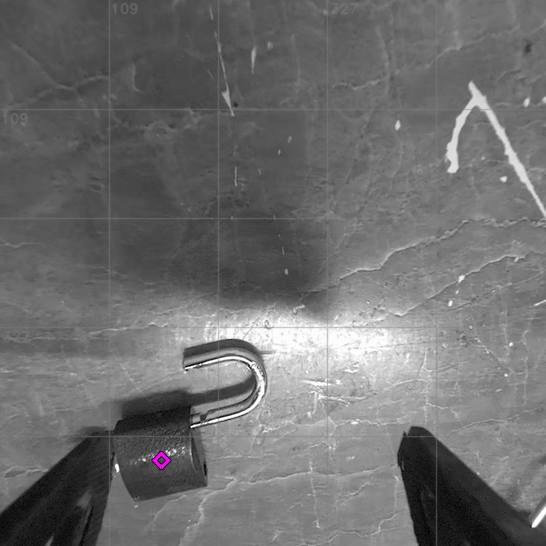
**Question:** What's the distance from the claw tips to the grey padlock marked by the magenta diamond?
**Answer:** 0.047 meters

